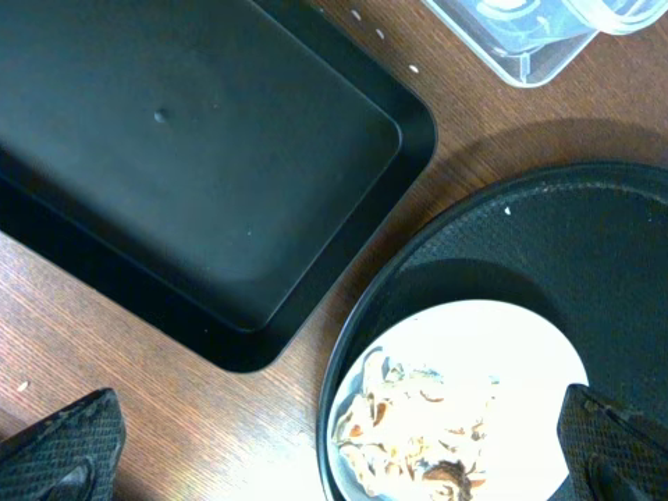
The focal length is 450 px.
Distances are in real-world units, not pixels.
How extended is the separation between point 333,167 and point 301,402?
163 mm

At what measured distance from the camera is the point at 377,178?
0.29 metres

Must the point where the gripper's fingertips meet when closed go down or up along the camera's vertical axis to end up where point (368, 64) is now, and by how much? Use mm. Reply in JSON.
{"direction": "up", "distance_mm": 141}

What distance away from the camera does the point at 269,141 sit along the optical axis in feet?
0.91

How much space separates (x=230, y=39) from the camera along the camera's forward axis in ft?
0.86

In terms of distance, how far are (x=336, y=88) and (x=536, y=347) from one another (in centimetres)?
21.9

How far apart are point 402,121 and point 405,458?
22.8 centimetres

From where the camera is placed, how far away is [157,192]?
0.906 feet

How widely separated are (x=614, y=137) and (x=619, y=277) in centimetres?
9.9

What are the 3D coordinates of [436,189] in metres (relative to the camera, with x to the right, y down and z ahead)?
(0.067, -0.040, 0.294)

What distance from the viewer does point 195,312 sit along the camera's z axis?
289mm

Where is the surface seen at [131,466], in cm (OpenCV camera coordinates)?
(-14.0, 14.9, 31.3)

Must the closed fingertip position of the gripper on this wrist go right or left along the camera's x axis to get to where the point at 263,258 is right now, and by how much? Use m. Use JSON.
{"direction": "left", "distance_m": 0.046}

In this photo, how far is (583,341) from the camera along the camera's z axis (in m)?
0.33

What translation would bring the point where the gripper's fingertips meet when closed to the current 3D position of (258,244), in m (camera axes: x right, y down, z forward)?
(-0.049, -0.038, 0.193)

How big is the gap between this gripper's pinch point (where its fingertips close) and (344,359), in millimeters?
202

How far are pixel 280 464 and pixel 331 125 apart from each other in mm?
237

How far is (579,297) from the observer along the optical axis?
31.8 cm

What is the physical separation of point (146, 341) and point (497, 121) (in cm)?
26.9

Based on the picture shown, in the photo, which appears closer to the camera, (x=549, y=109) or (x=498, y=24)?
(x=498, y=24)

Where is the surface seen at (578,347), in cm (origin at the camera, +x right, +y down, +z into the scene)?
(18.0, 7.1, 32.5)

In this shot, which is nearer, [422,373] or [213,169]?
[213,169]

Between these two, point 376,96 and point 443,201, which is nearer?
point 376,96

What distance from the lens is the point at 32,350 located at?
290mm

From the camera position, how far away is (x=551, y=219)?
0.995 feet
